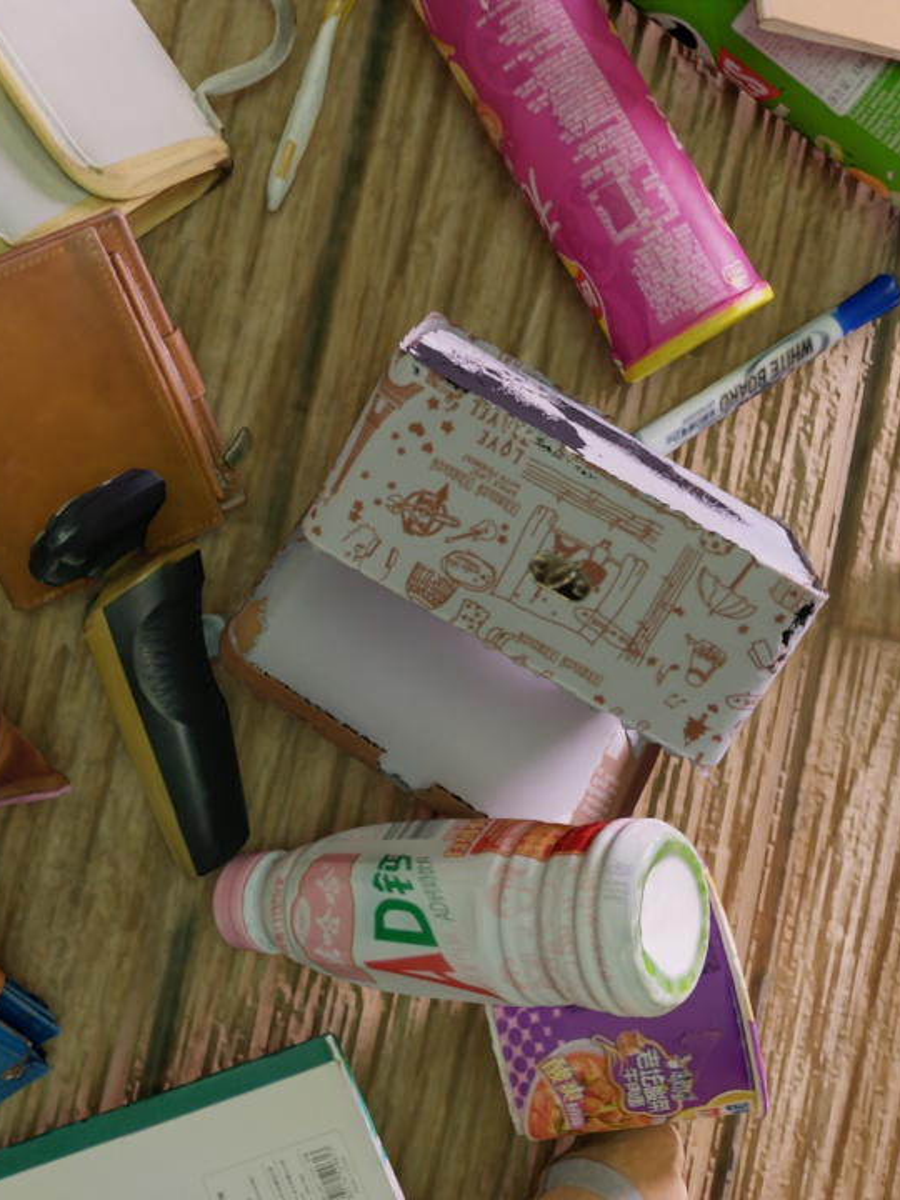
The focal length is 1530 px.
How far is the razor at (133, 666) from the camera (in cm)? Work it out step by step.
Opposite edges: (73, 497), (247, 843)
Physical span parallel to the image plane ≈ 15.2 cm
Span in the image = √((247 − 73)² + (843 − 497)²) = 387 px
Distance from the camera = focal length × physical span / span in the image = 1530 × 15.2 / 387 = 60.1 cm
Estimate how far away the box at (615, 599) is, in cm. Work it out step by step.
Opposite edges: (319, 491), (731, 745)
Physical span parallel to the image plane ≈ 19.0 cm
Span in the image = √((731 − 319)² + (745 − 491)²) = 484 px
Distance from the camera = focal length × physical span / span in the image = 1530 × 19.0 / 484 = 60.1 cm
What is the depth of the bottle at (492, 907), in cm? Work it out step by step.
Opposite edges: (214, 916), (710, 916)
Physical span parallel to the image plane ≈ 18.6 cm
Span in the image = 710 − 214 = 496 px
Distance from the camera = focal length × physical span / span in the image = 1530 × 18.6 / 496 = 57.4 cm
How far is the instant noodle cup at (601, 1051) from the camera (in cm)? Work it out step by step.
Opposite edges: (497, 1062), (751, 1004)
Physical span parallel to the image plane ≈ 10.5 cm
Span in the image = √((751 − 497)² + (1062 − 1004)²) = 261 px
Distance from the camera = focal length × physical span / span in the image = 1530 × 10.5 / 261 = 61.6 cm
